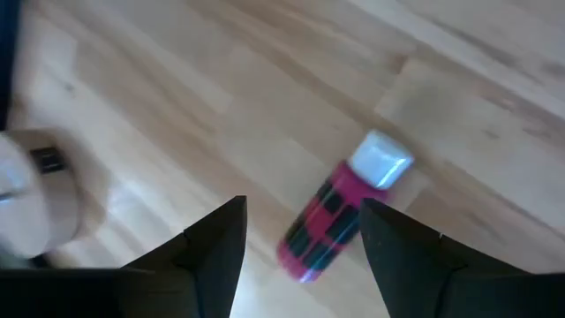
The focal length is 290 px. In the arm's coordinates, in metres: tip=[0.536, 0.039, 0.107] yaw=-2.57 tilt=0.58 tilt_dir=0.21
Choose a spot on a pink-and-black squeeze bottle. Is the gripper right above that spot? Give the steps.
Pink-and-black squeeze bottle: pixel (324, 228)
Spot straight below the gripper: (354, 183)
Offset right in the picture ≈ -0.016 m
Offset up in the picture ≈ -0.027 m
Picture right, in the arm's axes = (cos(yaw), sin(yaw)) = (cos(-2.57), sin(-2.57)) = (-0.841, -0.541)
Picture up, in the arm's axes = (-sin(yaw), cos(yaw)) = (0.541, -0.841)
Move = offset right × picture right + offset up × picture up = -0.016 × (-0.841, -0.541) + (-0.027) × (0.541, -0.841) = (-0.001, 0.031) m
Goal = tip + move = (0.536, 0.039) + (-0.001, 0.031) = (0.535, 0.070) m
Length of the move = √((-0.001)² + 0.031²) = 0.031 m
Lined up (within 0.02 m)? 0.031 ≥ 0.02, so no
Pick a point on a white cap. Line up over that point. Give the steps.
White cap: pixel (381, 159)
Spot straight below the gripper: (354, 183)
Offset right in the picture ≈ 0.013 m
Offset up in the picture ≈ 0.014 m
Picture right, in the arm's axes = (cos(yaw), sin(yaw)) = (cos(-2.57), sin(-2.57)) = (-0.841, -0.541)
Picture up, in the arm's axes = (-sin(yaw), cos(yaw)) = (0.541, -0.841)
Move = offset right × picture right + offset up × picture up = 0.013 × (-0.841, -0.541) + 0.014 × (0.541, -0.841) = (-0.003, -0.019) m
Goal = tip + move = (0.536, 0.039) + (-0.003, -0.019) = (0.533, 0.020) m
Length of the move = √((-0.003)² + (-0.019)²) = 0.019 m
Lined up before the move (within 0.02 m)? 0.019 < 0.02, so yes
